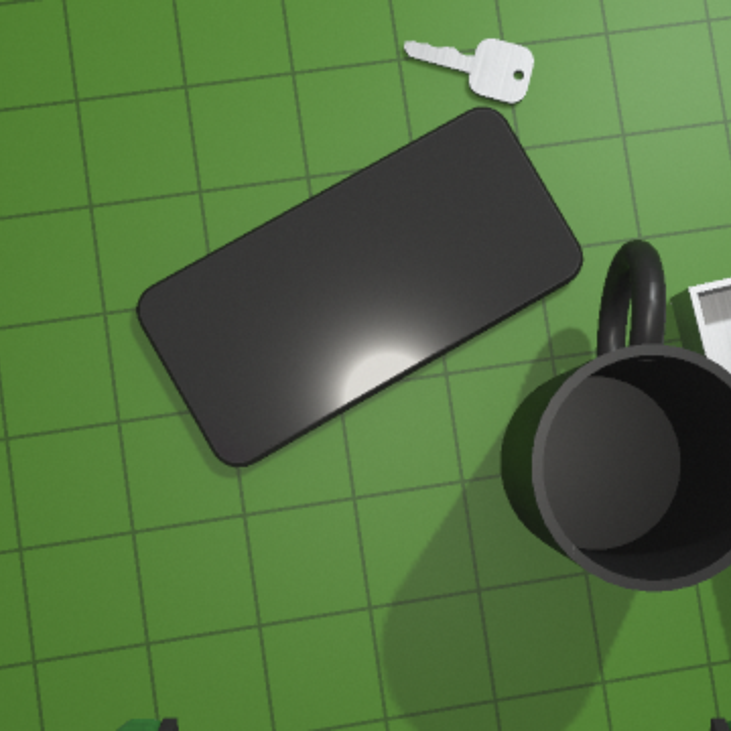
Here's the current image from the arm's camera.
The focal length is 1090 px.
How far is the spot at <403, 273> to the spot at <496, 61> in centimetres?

8.5 cm

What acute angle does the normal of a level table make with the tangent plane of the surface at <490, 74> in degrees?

90 deg

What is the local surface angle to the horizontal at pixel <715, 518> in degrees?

90 deg

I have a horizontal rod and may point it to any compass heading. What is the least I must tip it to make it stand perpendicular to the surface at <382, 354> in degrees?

90 deg

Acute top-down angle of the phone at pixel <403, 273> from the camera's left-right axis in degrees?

30 deg

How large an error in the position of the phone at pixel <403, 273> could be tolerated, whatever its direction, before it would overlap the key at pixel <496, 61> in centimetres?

0.5 cm

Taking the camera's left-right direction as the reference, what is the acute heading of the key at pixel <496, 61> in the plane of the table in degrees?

15 deg

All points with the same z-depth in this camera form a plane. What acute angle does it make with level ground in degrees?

5 deg

